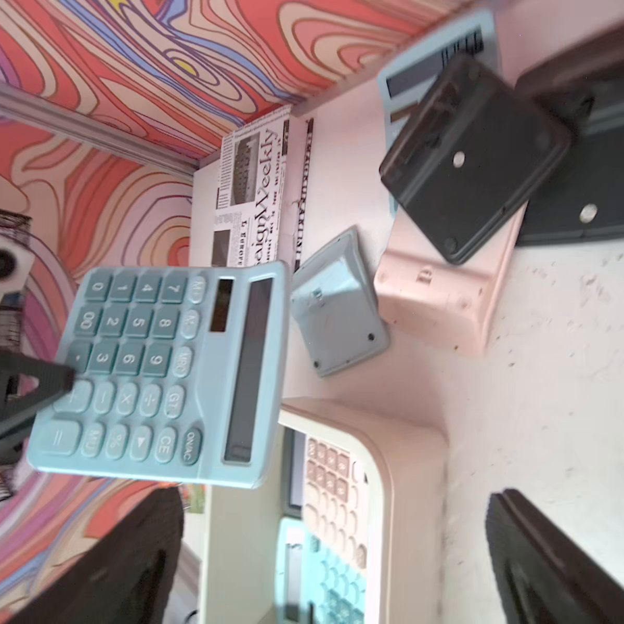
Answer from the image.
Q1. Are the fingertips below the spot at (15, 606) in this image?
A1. no

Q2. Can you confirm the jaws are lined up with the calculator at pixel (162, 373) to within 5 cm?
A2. no

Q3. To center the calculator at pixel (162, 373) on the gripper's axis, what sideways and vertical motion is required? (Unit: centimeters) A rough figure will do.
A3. 11 cm left, then 3 cm down

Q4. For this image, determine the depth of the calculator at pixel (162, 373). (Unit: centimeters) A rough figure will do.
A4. 20 cm

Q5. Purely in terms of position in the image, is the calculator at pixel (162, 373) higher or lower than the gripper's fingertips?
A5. higher

